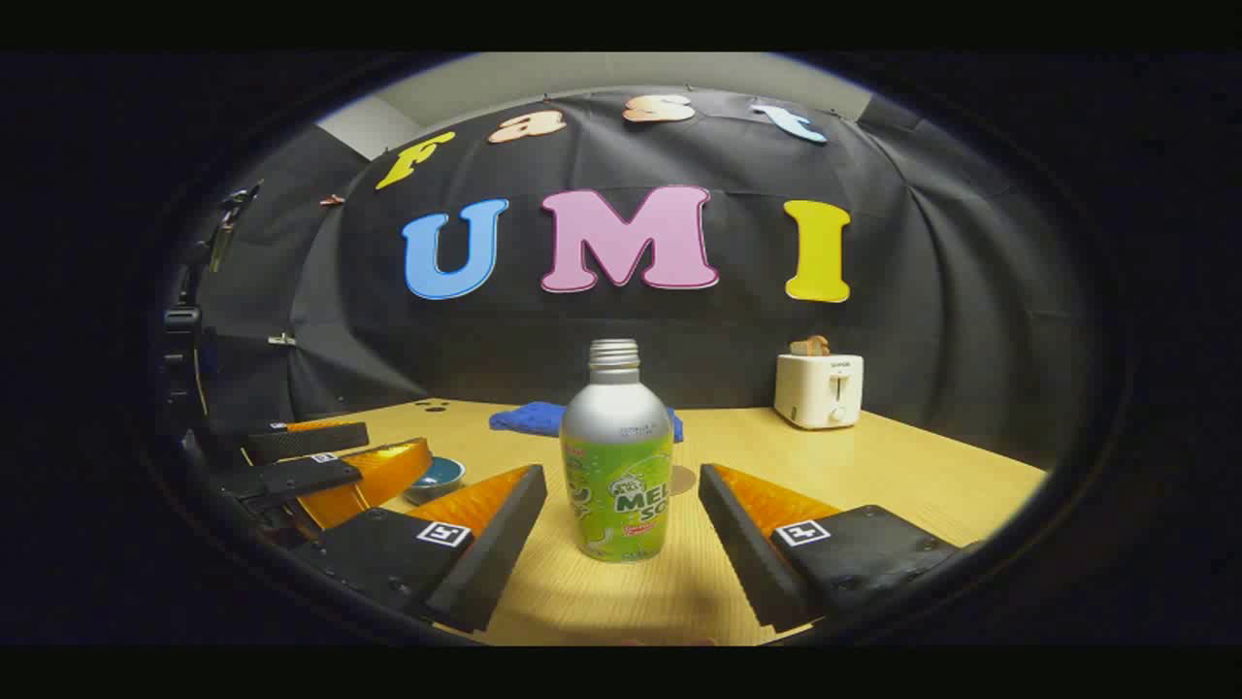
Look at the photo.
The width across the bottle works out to 7.0 centimeters.
